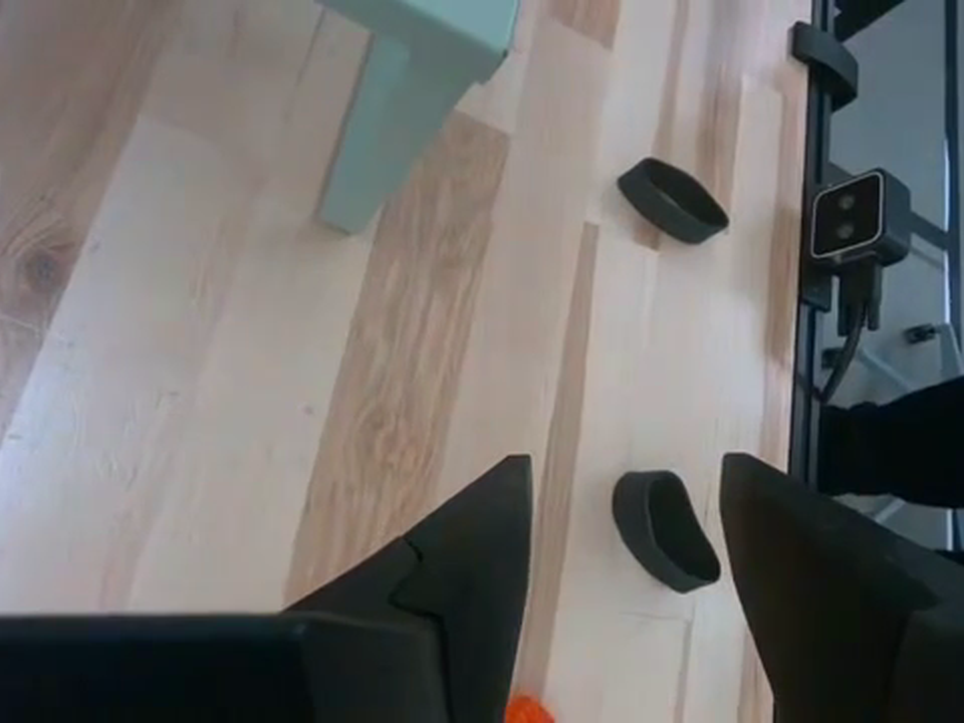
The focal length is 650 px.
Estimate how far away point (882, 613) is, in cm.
6.1
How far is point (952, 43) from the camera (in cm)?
227.2
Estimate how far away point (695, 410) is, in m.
0.322
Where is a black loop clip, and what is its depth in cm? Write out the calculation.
Location: (665, 193)
Endpoints: (633, 169), (713, 233)
Apparent size = sqrt((713 - 633)^2 + (233 - 169)^2) = 102 px
True size ≈ 5.2 cm
Depth = focal length * true size / apparent size = 650 * 5.2 / 102 = 33.1 cm
